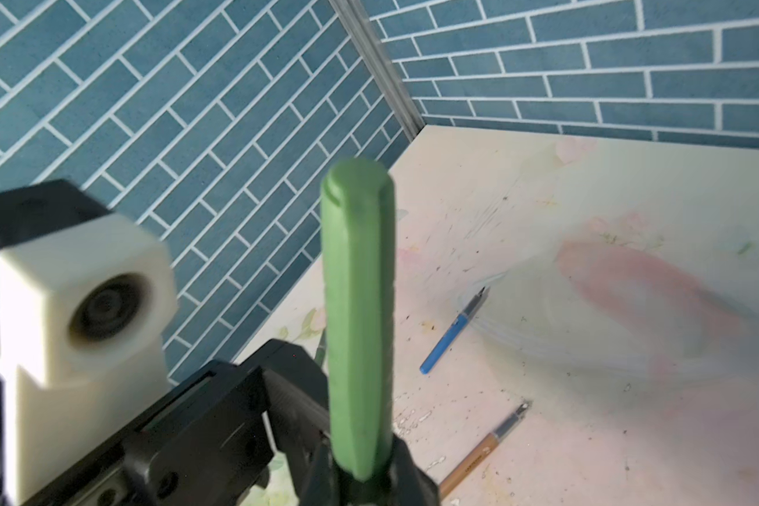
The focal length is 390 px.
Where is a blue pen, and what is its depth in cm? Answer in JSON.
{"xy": [466, 314], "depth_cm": 47.6}
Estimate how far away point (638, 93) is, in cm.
46.3
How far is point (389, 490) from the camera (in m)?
0.082
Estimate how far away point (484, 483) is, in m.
0.365
